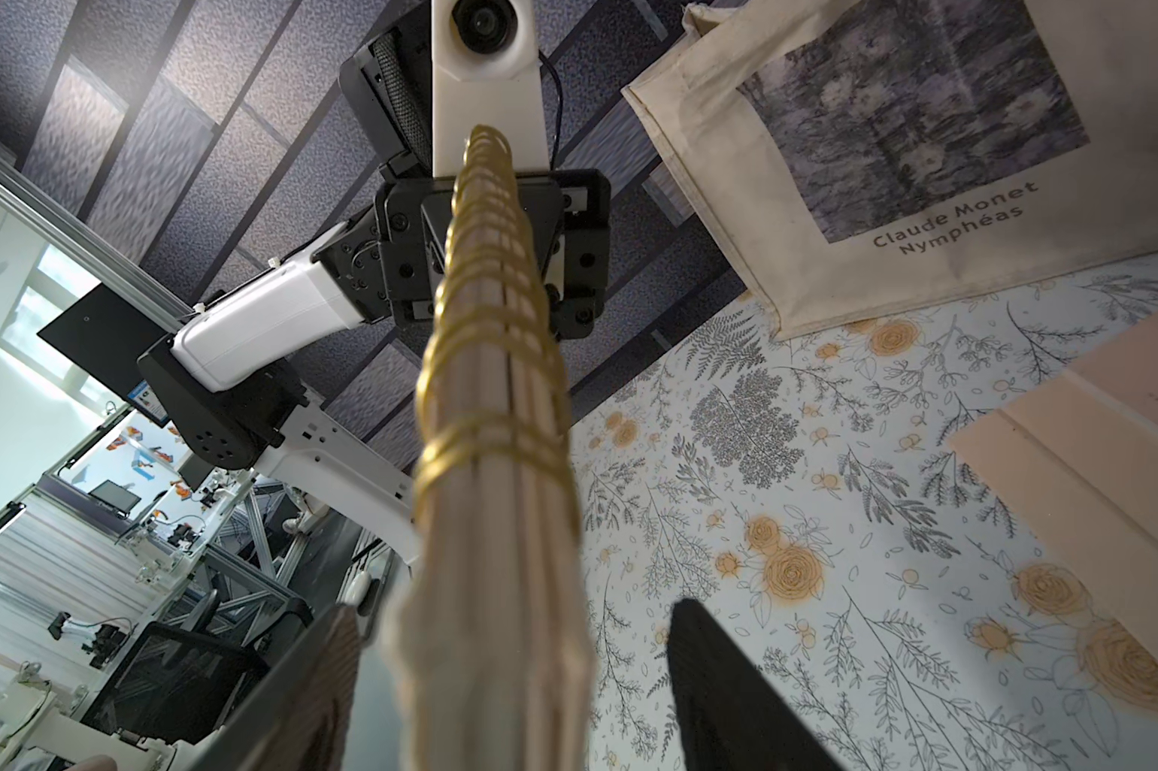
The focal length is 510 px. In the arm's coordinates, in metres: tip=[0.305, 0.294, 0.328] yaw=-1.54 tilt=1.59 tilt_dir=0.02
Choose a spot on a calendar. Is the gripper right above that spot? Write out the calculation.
Calendar: pixel (497, 512)
Where the gripper would land: below the image
Offset right in the image: about 0.037 m
Offset up in the image: about -0.030 m, after correcting for the viewing angle (in raw pixels, the point is above the landing spot)
Image right, in the arm's axes = (cos(yaw), sin(yaw)) = (cos(-1.54), sin(-1.54)) = (0.031, -1.000)
Image up, in the arm's axes = (-sin(yaw), cos(yaw)) = (1.000, 0.031)
Move = offset right * image right + offset up * image up = 0.037 * (0.031, -1.000) + (-0.030) * (1.000, 0.031) = (-0.029, -0.038) m
Goal = tip + move = (0.305, 0.294) + (-0.029, -0.038) = (0.276, 0.256) m
Length of the move = sqrt((-0.029)^2 + (-0.038)^2) = 0.048 m
Lined up (within 0.02 m)? 0.048 >= 0.02, so no
